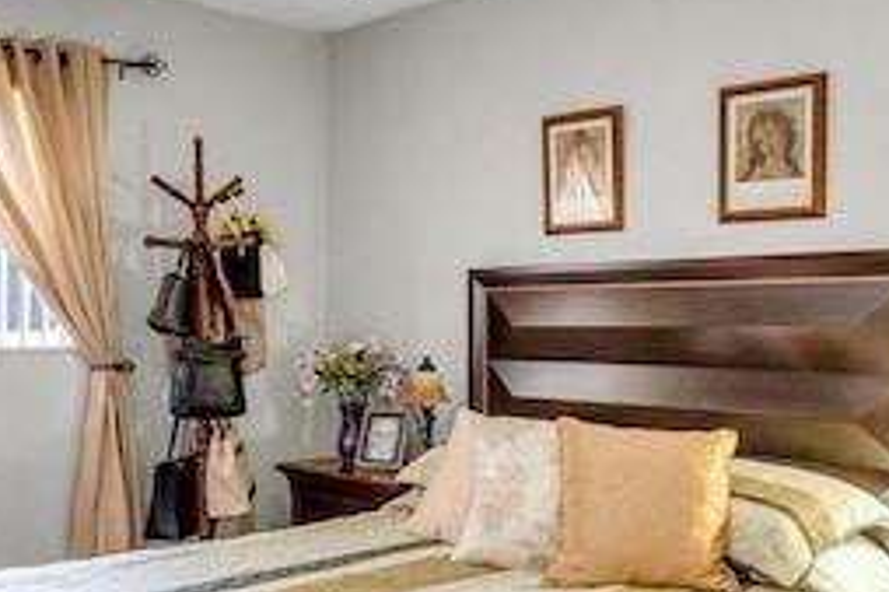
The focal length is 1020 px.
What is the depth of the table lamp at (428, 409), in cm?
393.9
